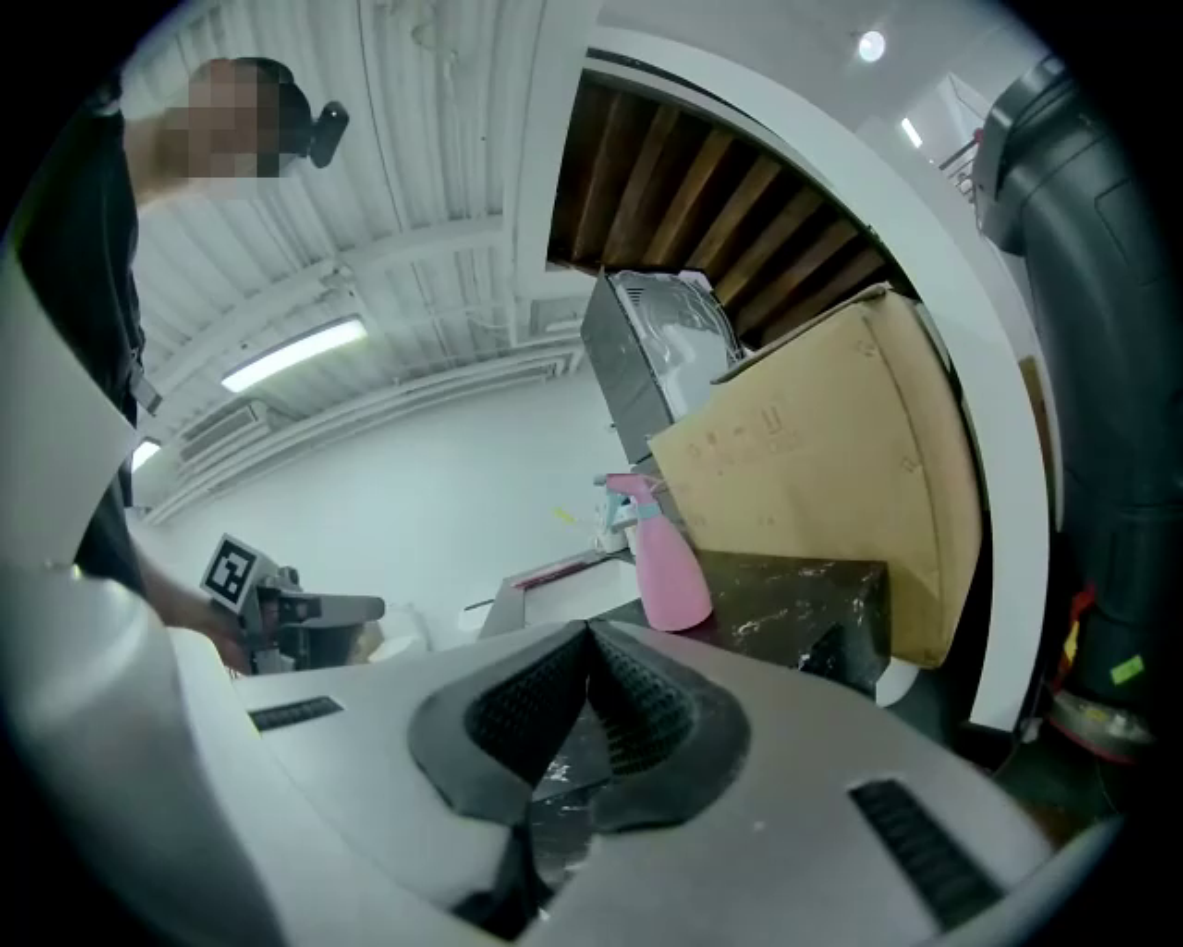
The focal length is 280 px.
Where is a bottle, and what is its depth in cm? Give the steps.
Pixel: (670, 565)
Edges: (635, 556), (686, 540)
Size in the image = √((686 - 635)² + (556 - 540)²) = 53 px
True size ≈ 6.3 cm
Depth = focal length · true size / size in the image = 280 · 6.3 / 53 = 33.3 cm
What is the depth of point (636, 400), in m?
1.189
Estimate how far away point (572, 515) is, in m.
2.807
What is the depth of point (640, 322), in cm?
105.6
